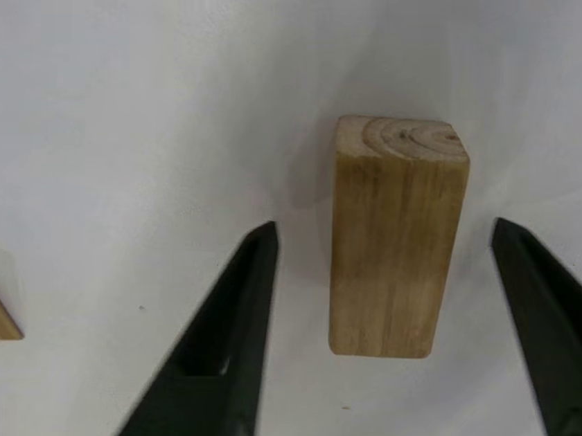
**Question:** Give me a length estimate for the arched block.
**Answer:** 6.4 cm

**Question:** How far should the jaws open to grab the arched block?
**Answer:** 2.9 cm

